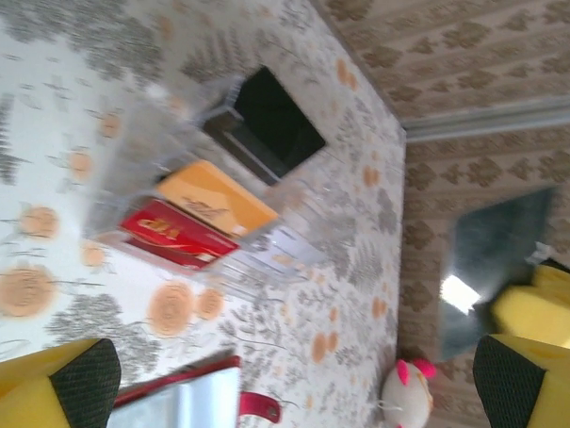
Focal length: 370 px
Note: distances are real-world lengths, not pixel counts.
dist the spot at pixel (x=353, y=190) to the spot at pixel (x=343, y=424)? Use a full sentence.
The distance from the spot at pixel (x=353, y=190) to the spot at pixel (x=343, y=424) is 36.0 cm.
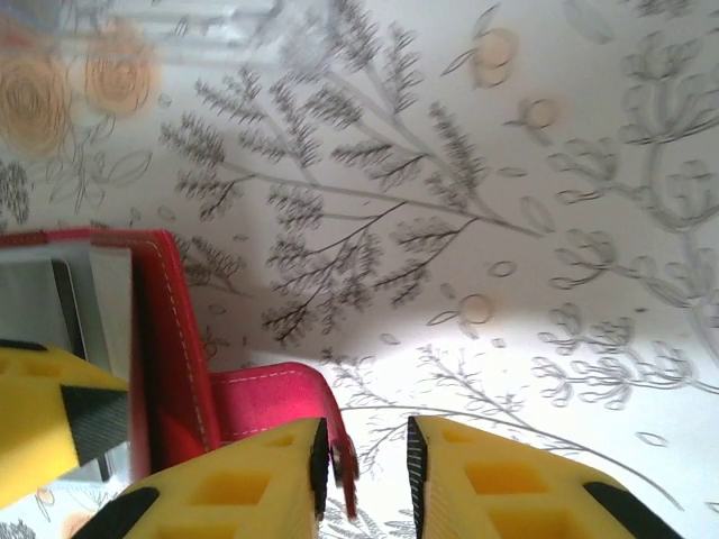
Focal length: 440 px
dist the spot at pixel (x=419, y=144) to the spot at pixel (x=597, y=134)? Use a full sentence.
The distance from the spot at pixel (x=419, y=144) to the spot at pixel (x=597, y=134) is 4.5 cm.
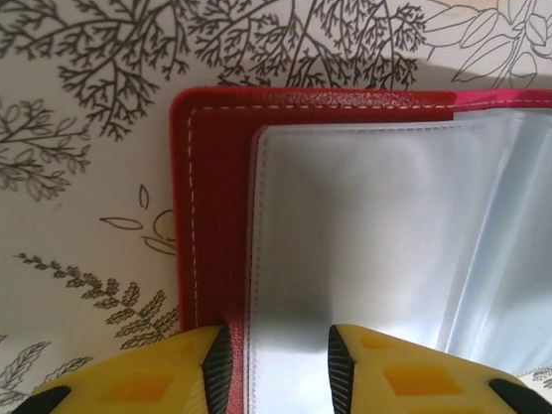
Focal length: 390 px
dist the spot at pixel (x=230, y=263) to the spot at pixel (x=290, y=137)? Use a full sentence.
The distance from the spot at pixel (x=230, y=263) to the spot at pixel (x=290, y=137) is 2.9 cm.
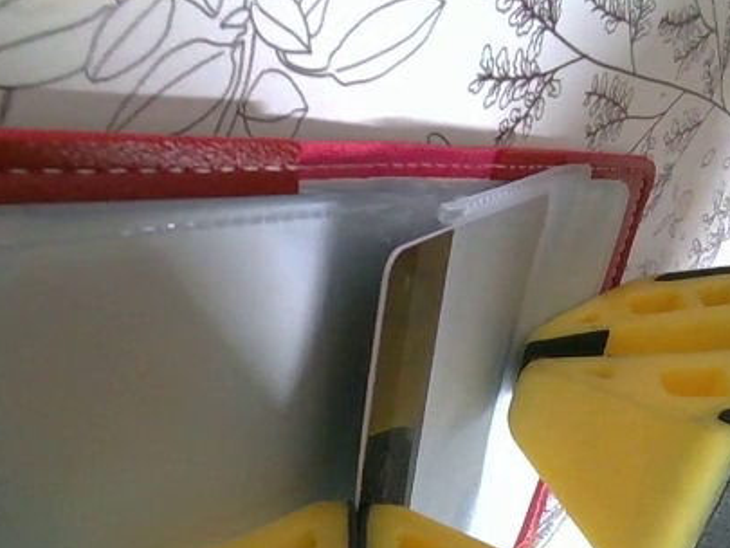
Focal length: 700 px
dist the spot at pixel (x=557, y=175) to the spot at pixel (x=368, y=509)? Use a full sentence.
The distance from the spot at pixel (x=557, y=175) to the spot at pixel (x=368, y=509) is 6.8 cm.
